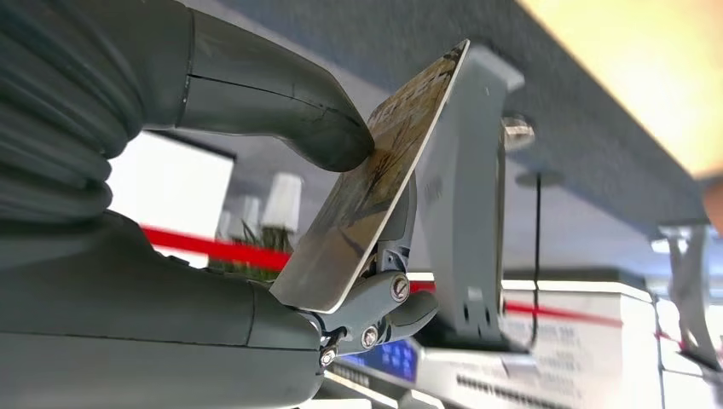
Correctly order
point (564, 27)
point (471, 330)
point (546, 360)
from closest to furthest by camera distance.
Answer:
1. point (564, 27)
2. point (471, 330)
3. point (546, 360)

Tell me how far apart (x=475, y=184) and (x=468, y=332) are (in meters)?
0.498

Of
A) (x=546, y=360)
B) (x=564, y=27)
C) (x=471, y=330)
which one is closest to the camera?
(x=564, y=27)

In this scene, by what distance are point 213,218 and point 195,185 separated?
24.7 cm

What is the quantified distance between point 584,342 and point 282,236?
410.1 cm

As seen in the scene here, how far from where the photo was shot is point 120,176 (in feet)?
7.113

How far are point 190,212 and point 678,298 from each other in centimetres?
353.9

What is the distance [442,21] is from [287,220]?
1.870 meters

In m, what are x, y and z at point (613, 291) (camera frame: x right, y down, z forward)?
(3.123, 1.022, 4.489)

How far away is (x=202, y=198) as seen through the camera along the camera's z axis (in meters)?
2.428

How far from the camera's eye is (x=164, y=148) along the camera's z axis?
2325 mm

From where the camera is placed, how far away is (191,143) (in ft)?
7.981

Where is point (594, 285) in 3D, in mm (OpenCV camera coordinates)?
(2978, 977, 4629)

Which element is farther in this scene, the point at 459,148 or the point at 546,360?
the point at 546,360

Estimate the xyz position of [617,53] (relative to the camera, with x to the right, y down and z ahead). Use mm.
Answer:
(195, -118, 276)

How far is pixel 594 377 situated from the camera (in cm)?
434.2

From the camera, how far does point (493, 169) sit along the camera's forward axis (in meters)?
1.330

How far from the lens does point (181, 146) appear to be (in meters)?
2.391

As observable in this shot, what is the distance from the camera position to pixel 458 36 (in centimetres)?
126.9

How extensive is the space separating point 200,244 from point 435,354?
2.227 feet

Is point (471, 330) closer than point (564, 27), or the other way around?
point (564, 27)

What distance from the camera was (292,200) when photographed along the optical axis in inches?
110.15

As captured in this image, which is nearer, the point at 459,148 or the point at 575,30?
the point at 575,30
